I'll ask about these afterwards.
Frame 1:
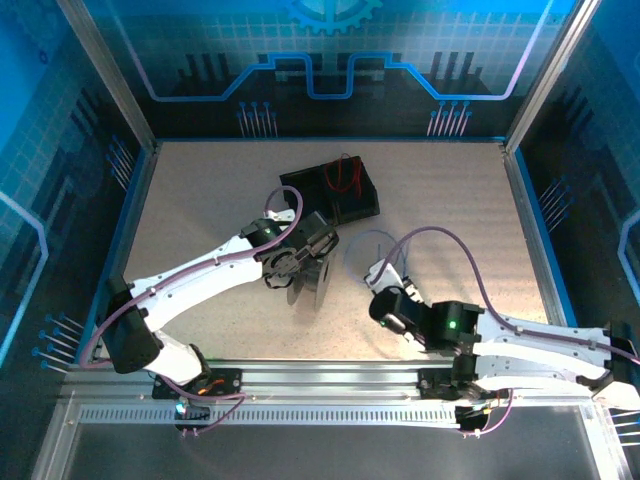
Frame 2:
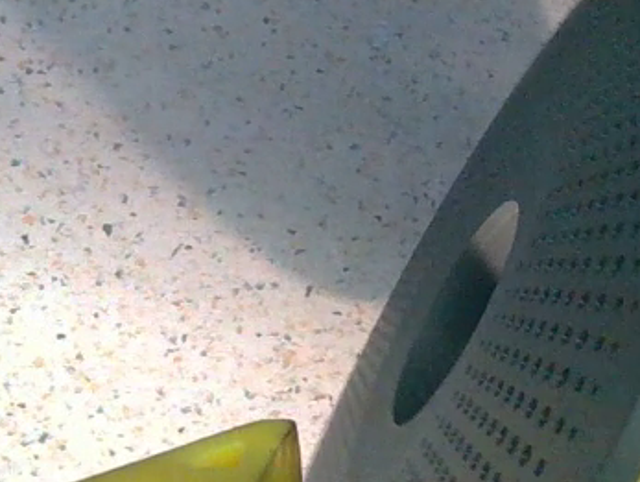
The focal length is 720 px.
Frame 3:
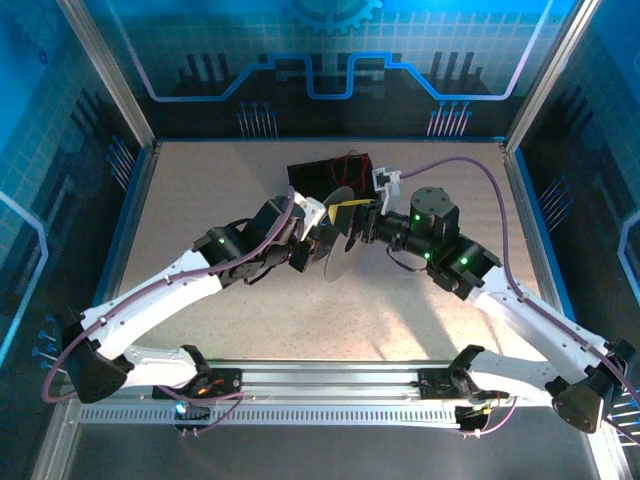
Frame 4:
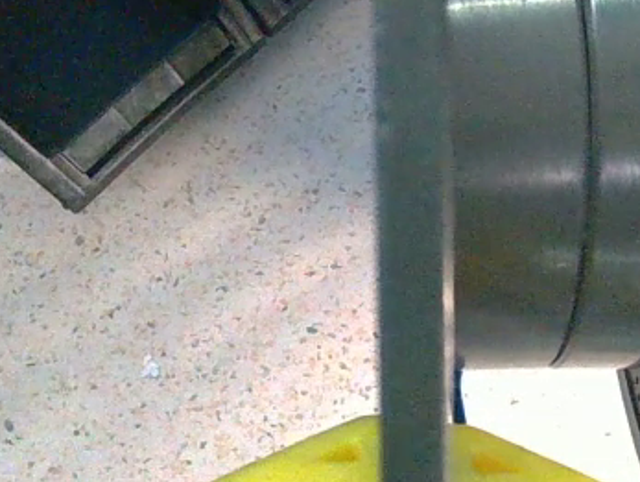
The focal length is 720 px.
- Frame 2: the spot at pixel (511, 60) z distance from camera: 10.0 in
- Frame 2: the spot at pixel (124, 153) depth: 10.2 in
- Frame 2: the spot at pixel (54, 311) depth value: 10.3 in
